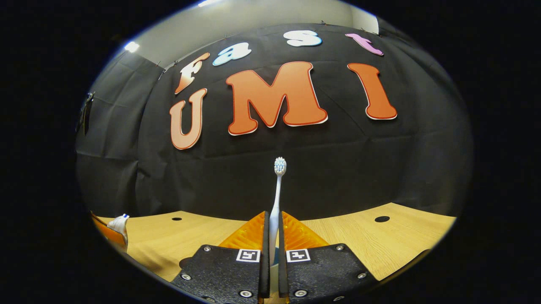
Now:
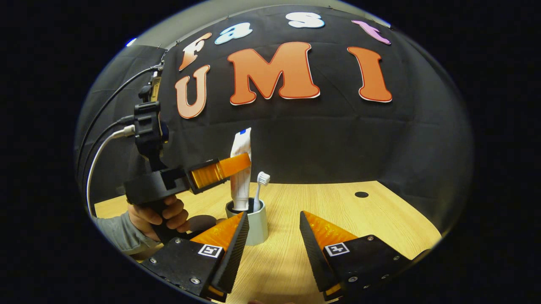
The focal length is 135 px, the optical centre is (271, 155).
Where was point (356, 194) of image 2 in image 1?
[376, 220]
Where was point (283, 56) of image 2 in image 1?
[285, 78]
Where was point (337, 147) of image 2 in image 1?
[351, 175]
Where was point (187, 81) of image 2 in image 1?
[182, 106]
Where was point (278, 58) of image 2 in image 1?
[280, 80]
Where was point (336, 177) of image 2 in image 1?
[351, 208]
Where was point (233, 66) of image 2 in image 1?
[231, 90]
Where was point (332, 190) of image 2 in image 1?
[350, 222]
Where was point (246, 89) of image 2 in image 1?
[246, 116]
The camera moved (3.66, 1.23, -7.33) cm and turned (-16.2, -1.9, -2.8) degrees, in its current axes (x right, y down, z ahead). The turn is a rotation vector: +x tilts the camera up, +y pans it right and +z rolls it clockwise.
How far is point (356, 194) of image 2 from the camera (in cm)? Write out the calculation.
In image 1: (376, 220)
Lens distortion: too large to triangulate
Depth by eye ≈ 41.8 cm
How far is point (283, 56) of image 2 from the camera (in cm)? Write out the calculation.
In image 1: (285, 78)
Lens distortion: too large to triangulate
Depth by eye ≈ 40.7 cm
